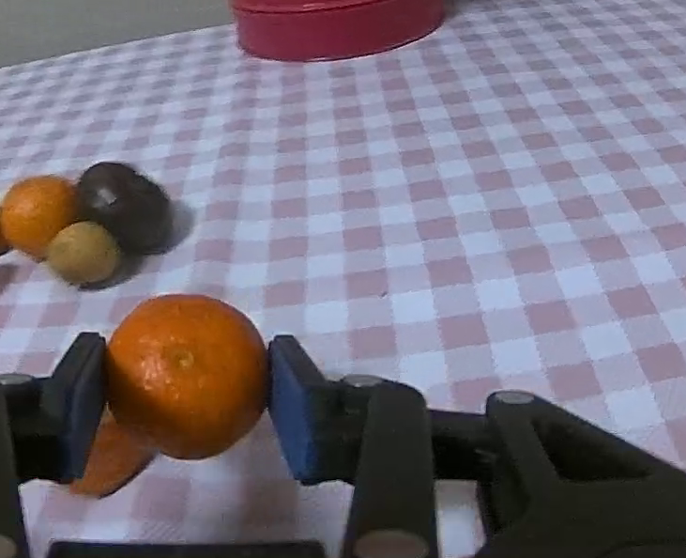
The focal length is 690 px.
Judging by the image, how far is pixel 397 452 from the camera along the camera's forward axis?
3.30 inches

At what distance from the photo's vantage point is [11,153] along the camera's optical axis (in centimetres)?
37.8

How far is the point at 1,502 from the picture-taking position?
0.207 feet

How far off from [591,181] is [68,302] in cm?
21.8

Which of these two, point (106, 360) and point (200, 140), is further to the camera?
point (200, 140)

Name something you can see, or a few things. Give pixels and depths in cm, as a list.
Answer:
- mandarin [188, 375]: 12.3 cm
- checked tablecloth [627, 206]: 26.2 cm

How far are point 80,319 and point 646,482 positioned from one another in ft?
0.718

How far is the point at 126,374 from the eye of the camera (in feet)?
0.408

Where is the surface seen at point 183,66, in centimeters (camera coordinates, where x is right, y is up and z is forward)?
(-10.8, 14.7, 45.9)

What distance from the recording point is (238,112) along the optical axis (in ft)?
1.250

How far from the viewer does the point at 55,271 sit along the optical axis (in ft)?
0.827

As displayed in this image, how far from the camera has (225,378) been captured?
0.414 feet

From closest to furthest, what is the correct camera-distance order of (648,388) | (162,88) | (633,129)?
(648,388) → (633,129) → (162,88)

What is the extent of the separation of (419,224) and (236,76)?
0.210m

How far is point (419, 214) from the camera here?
0.278 meters

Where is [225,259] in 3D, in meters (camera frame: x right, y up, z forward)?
(-0.045, 0.007, 0.270)

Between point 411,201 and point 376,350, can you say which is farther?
point 411,201

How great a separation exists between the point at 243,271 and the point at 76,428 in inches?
6.44
